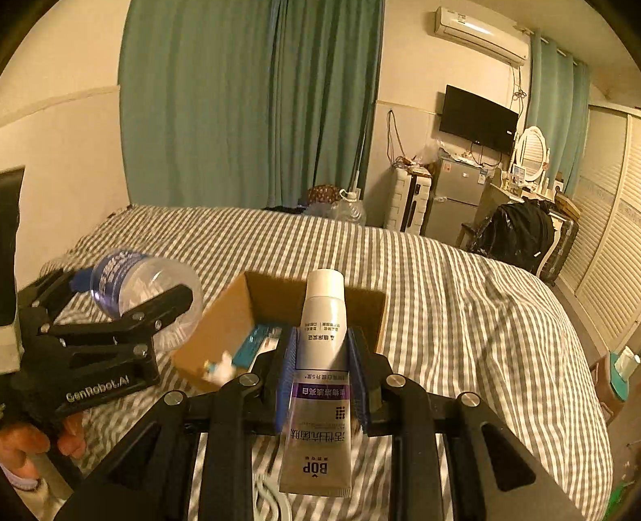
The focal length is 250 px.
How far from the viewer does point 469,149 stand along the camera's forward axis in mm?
1745

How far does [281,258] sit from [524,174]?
228.5 centimetres

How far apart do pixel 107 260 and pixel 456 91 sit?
7.581 feet

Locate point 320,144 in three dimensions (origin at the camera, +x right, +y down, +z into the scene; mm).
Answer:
(1, -1075, 2148)

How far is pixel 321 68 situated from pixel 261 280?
7.220 feet

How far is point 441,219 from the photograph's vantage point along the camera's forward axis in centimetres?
177.2

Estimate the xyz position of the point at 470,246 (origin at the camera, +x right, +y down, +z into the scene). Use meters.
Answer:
(0.819, -0.081, 1.196)

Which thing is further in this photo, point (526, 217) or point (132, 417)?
point (526, 217)

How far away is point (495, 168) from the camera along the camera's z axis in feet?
5.601

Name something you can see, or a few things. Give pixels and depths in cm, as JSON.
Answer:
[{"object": "cardboard box", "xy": [240, 316], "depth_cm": 37.1}]

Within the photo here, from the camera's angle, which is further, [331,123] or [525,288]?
[331,123]

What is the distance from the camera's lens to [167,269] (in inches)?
5.45

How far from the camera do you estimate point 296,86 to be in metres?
1.849

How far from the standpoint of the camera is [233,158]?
1588 mm

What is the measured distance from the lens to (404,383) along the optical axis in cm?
7.2

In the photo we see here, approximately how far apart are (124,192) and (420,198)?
1786 mm

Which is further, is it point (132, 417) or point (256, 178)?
point (256, 178)

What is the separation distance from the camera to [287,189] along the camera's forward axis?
93.84 inches
